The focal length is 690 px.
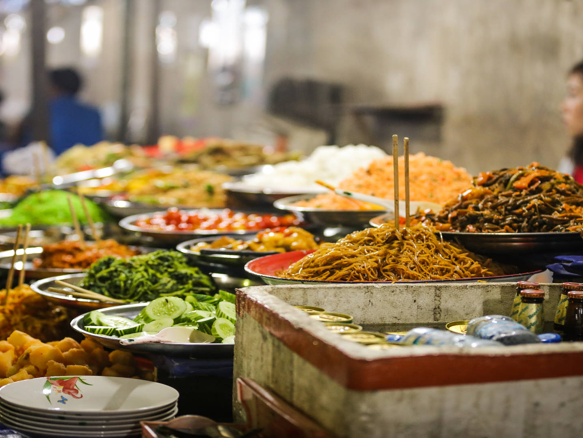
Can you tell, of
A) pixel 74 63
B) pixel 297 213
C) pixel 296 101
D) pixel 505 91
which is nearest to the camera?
pixel 297 213

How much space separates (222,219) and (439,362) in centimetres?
261

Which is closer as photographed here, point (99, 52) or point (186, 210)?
point (186, 210)

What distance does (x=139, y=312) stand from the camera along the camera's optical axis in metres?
2.39

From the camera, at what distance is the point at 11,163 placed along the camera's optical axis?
834cm

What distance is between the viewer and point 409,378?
121 centimetres

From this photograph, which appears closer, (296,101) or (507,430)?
(507,430)

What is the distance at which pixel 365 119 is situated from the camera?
8.95m

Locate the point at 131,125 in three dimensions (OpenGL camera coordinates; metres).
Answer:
(-3.85, 2.25, -16.45)

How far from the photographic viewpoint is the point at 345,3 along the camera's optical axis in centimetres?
975

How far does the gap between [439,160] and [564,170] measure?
2.25 metres

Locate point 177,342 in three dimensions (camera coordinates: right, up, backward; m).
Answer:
(-0.31, -0.34, -1.86)

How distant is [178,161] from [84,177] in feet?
4.79

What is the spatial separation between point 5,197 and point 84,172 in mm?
768

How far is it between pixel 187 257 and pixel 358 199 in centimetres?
77

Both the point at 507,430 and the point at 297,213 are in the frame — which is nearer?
the point at 507,430

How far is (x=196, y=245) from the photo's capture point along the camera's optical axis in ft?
10.0

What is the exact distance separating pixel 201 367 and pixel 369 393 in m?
0.85

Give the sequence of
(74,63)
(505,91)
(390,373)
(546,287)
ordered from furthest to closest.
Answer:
(74,63), (505,91), (546,287), (390,373)

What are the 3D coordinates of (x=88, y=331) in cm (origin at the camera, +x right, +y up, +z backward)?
(-62, -34, -209)

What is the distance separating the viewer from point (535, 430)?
130cm

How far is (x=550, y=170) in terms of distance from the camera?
2587 millimetres

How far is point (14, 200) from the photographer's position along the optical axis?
19.1ft
